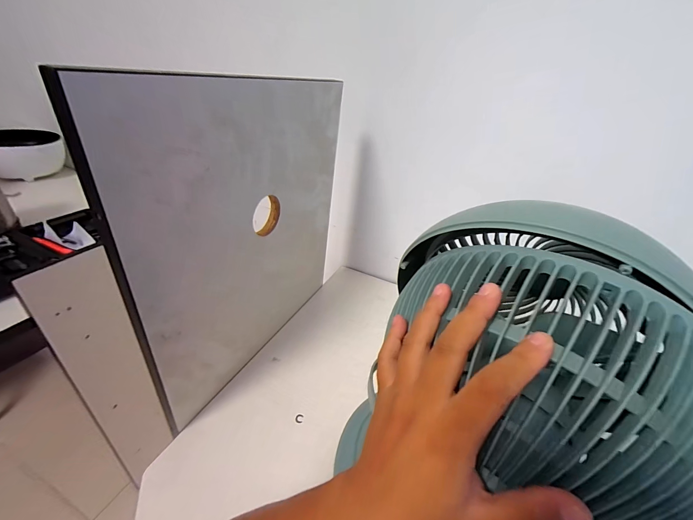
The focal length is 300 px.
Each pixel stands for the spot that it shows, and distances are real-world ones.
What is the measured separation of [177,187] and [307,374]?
36.5 cm

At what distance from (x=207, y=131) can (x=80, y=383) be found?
0.750m

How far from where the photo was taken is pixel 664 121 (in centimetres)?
76.4

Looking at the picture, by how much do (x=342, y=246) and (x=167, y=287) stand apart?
0.495 metres

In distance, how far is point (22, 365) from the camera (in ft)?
4.399

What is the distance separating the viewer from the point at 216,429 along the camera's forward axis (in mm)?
411

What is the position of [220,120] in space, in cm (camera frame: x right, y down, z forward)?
(-12.9, -14.3, 31.0)

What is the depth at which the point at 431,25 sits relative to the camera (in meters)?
0.669

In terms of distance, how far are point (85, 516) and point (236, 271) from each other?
111.9 cm

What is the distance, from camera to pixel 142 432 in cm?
90.7

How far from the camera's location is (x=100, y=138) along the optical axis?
222 mm

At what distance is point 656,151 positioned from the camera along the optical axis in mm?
793

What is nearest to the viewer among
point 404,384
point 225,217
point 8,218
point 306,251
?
point 404,384

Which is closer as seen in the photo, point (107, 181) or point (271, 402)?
point (107, 181)

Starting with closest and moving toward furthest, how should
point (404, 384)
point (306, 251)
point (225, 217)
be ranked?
point (404, 384)
point (225, 217)
point (306, 251)

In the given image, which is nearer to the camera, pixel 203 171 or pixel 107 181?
pixel 107 181

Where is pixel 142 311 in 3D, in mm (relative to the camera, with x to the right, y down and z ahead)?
(-203, 51, 303)

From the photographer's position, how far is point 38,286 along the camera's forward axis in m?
0.531

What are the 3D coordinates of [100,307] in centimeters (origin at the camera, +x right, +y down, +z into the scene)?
(-53.6, 10.4, 66.2)

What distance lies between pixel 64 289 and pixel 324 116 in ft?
1.866

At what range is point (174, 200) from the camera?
0.291 metres

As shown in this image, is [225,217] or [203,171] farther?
[225,217]

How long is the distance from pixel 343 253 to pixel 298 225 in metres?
0.277
